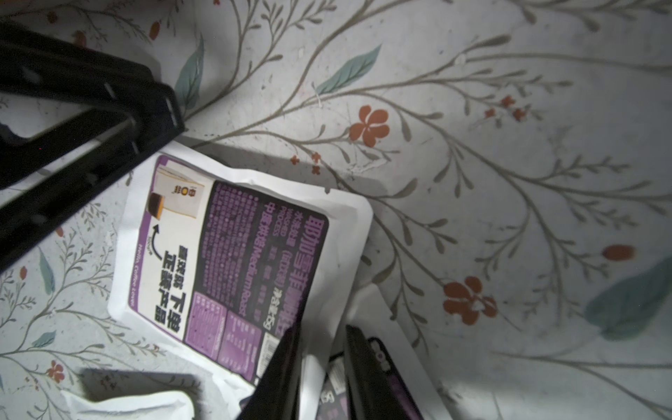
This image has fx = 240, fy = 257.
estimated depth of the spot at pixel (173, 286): 12.2 centimeters
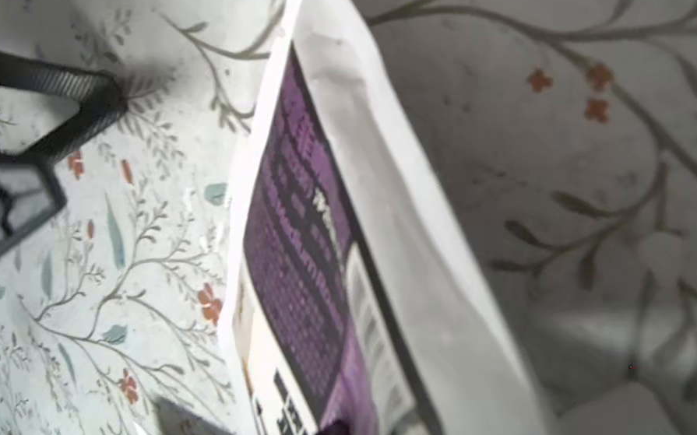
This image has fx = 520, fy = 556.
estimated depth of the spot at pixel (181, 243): 18.3 centimeters
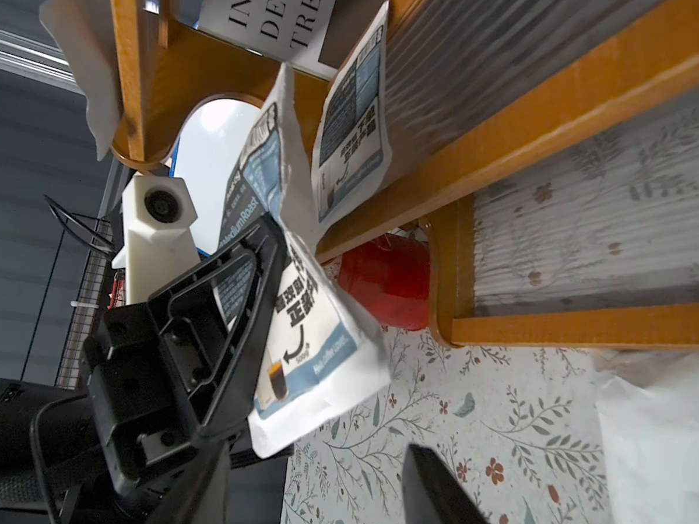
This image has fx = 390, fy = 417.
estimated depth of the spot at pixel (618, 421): 23.6 centimeters
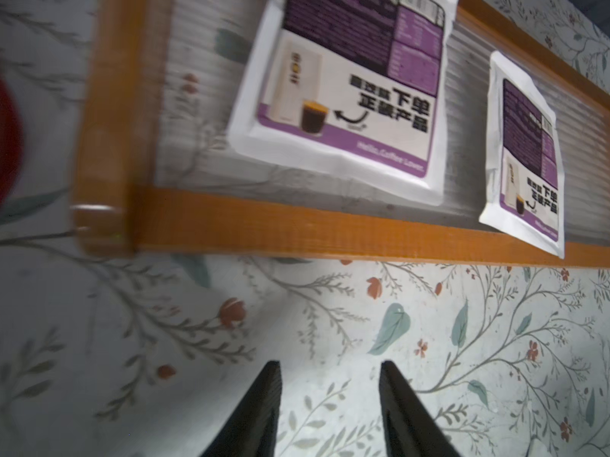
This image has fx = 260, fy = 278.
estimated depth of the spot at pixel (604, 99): 26.2 centimeters
